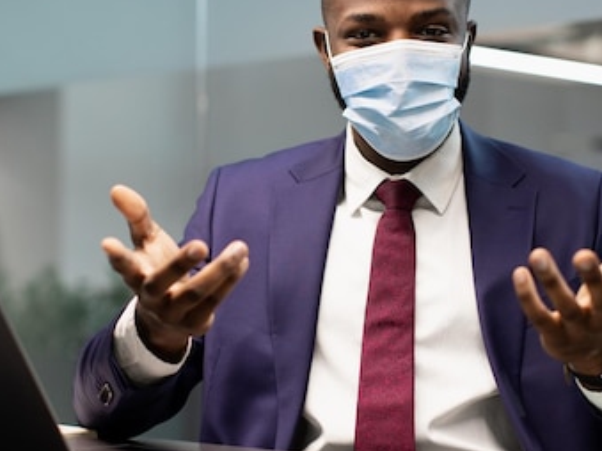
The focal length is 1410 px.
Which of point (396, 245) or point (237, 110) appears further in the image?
point (237, 110)

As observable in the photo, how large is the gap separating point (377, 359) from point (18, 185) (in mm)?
3728

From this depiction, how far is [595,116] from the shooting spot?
3.50 m

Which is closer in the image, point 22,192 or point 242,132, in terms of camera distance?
point 242,132

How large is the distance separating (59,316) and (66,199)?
0.43 meters

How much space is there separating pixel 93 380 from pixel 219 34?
2838 mm

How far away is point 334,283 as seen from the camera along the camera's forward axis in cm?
201

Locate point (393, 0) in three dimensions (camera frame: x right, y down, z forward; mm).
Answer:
(135, -329, 2051)

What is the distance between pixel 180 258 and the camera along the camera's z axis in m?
1.40

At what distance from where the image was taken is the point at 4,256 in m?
5.46

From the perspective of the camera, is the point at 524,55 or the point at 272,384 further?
the point at 524,55

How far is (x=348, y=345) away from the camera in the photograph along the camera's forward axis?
6.42 ft

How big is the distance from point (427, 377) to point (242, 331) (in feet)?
0.93

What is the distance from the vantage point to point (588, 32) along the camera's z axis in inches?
139

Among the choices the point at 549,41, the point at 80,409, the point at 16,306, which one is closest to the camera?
the point at 80,409

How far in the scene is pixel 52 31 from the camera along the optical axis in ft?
17.0

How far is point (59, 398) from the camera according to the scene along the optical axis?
4.86m

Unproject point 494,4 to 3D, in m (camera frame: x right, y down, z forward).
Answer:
(0.51, -0.59, 3.70)

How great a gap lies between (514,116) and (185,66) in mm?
1385

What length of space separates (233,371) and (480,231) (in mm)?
402

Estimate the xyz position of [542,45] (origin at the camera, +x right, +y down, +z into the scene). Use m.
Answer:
(0.63, -0.47, 3.62)

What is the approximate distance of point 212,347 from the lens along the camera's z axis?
204cm

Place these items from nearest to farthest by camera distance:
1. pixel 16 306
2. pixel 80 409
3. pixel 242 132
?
1. pixel 80 409
2. pixel 242 132
3. pixel 16 306
